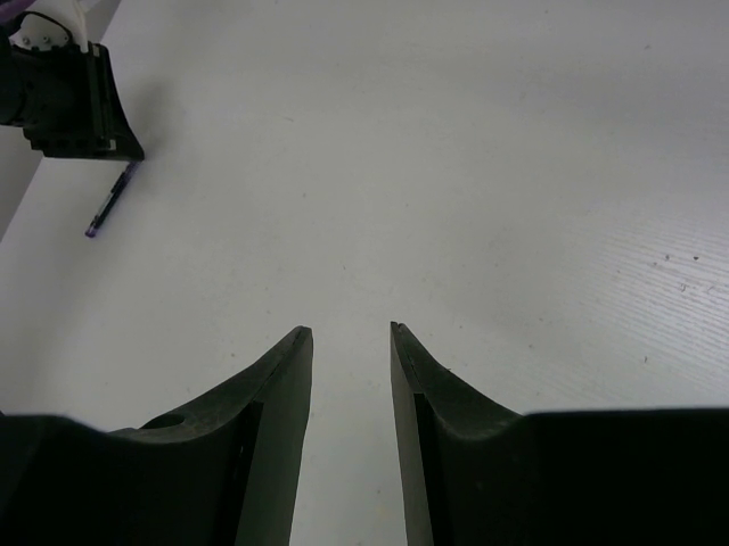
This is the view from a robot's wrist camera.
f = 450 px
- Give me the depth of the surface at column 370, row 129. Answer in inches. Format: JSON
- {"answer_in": 14.4}
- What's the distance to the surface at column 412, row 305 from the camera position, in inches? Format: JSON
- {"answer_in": 12.4}
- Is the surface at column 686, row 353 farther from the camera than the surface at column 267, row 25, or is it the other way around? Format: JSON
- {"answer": "surface at column 267, row 25"}
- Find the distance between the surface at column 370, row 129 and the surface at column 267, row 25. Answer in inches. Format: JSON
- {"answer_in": 7.6}
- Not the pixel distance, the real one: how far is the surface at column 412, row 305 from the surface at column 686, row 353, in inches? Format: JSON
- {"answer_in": 6.3}
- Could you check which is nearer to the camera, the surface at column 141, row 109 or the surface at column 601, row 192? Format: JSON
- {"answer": "surface at column 601, row 192"}
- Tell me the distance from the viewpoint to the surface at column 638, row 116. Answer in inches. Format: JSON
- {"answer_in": 10.8}
